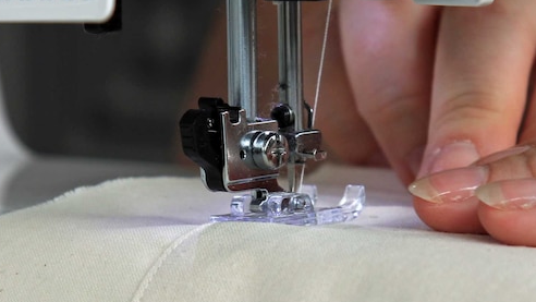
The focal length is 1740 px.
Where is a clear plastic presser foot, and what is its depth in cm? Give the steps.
Pixel: (293, 207)
Opposite edges: (210, 216), (363, 204)
Span in pixels = √((363 − 210)² + (216 − 204)²) = 153 px
Actual span ≈ 3.1 cm
Distance = focal length × actual span ÷ span in pixels = 1740 × 3.1 ÷ 153 = 35.3 cm
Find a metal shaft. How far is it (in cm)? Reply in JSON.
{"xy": [291, 63], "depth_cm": 35.5}
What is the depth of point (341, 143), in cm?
49.3
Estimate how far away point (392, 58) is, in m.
0.460
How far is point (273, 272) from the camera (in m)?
0.314
